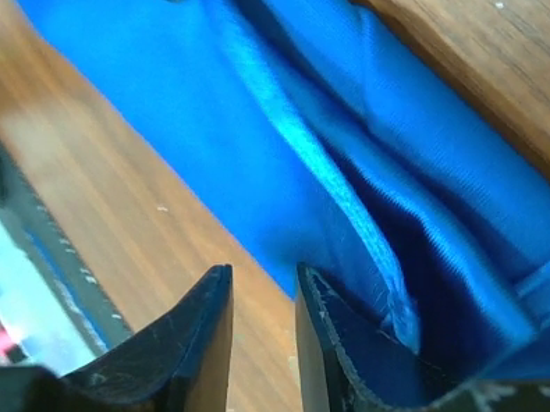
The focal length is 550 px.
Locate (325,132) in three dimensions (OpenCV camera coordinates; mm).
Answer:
(10, -15, 114)

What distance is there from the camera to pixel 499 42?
0.326ft

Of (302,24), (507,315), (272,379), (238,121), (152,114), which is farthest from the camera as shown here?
(272,379)

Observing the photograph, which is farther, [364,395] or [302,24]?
[302,24]

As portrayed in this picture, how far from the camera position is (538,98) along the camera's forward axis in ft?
0.324

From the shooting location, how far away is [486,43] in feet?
0.332

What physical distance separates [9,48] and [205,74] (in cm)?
19.7

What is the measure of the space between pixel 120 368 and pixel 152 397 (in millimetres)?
19

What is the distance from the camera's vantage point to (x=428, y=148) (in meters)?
0.105

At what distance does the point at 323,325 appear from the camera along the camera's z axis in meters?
0.100

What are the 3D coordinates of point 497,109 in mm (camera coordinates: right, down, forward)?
(43, -19, 105)

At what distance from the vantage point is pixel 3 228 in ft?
1.649

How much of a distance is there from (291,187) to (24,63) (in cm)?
21.2

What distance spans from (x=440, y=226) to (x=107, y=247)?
0.256m

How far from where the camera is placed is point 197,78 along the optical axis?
0.154 meters

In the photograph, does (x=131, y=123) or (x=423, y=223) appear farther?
(x=131, y=123)

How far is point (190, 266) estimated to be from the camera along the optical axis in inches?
9.66

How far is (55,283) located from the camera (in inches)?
17.59

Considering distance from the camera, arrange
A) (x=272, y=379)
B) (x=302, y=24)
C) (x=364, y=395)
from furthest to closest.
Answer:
(x=272, y=379)
(x=302, y=24)
(x=364, y=395)

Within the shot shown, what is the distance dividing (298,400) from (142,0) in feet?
0.534

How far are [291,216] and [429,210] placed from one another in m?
0.053

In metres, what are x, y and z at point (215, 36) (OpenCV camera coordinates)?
(-0.015, -0.043, 0.139)

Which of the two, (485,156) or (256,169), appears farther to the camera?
(256,169)
